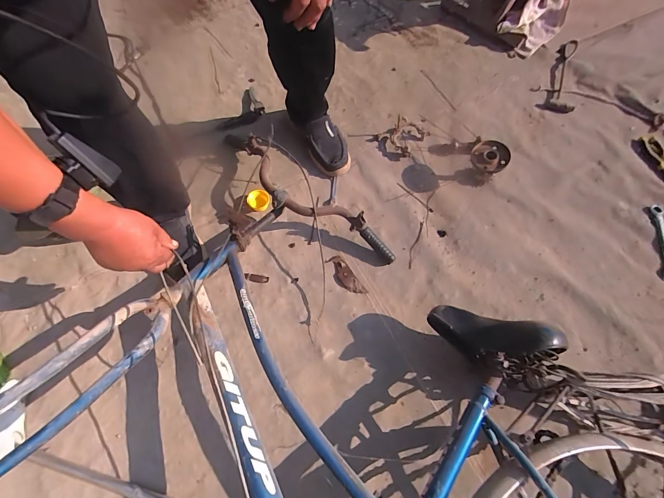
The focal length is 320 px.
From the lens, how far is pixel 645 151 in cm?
90.7

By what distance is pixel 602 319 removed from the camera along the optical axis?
701 mm

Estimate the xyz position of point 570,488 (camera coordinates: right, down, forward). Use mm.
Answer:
(430, 432, 582)

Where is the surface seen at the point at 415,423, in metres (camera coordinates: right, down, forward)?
(0.165, 0.346, 0.638)

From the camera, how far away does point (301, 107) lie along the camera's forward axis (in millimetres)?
738

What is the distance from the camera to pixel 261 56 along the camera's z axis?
104.2 centimetres

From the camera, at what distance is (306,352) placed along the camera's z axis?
691 millimetres

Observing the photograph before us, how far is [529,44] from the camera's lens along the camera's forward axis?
3.512 ft

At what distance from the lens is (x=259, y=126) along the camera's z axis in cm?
89.9

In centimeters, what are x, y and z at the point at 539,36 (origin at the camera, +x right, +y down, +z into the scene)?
(68.8, -70.3, 108.5)

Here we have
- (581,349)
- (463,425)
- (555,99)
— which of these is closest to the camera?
(463,425)

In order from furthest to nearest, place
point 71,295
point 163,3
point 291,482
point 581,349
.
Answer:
point 163,3 > point 71,295 > point 581,349 > point 291,482

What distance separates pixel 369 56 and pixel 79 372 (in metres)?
1.14

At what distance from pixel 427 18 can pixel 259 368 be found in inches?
47.56

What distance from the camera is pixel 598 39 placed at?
105.2 cm

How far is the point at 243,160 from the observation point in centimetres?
88.2

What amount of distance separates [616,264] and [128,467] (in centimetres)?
110.1

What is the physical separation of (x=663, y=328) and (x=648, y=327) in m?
0.03

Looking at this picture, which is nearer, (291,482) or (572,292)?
(291,482)

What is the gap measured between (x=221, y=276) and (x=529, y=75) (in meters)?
1.11

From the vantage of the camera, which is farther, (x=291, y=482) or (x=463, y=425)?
(x=291, y=482)

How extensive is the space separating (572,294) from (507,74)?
696 millimetres

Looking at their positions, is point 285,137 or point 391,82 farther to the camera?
point 391,82
